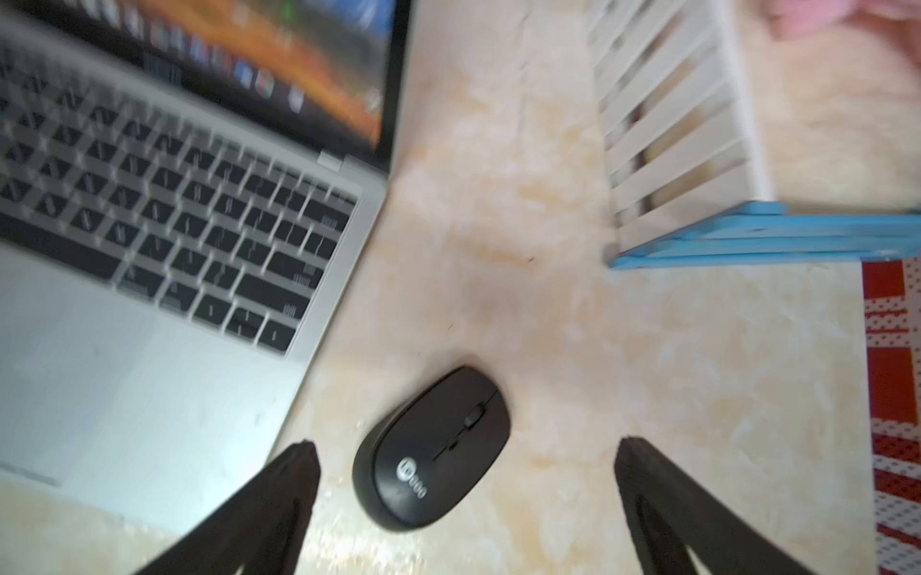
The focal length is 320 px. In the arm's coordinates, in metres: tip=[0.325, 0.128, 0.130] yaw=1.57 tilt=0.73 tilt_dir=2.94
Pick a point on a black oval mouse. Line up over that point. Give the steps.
Black oval mouse: pixel (433, 453)
Spot straight below the gripper: (436, 421)
Offset right in the picture ≈ -0.002 m
Offset up in the picture ≈ -0.015 m
Picture right, in the arm's axes = (cos(yaw), sin(yaw)) = (cos(1.57), sin(1.57)) = (0.001, 1.000)
Picture up, in the arm's axes = (-sin(yaw), cos(yaw)) = (-1.000, 0.001)
Move = offset right · picture right + offset up · picture up = -0.002 · (0.001, 1.000) + (-0.015) · (-1.000, 0.001) = (0.015, -0.002) m
New position = tip + move = (0.325, 0.128) + (0.015, -0.002) = (0.340, 0.126) m
Length of the move = √(0.015² + (-0.002)²) = 0.015 m
Lined up before the move (within 0.02 m)? 0.015 < 0.02, so yes
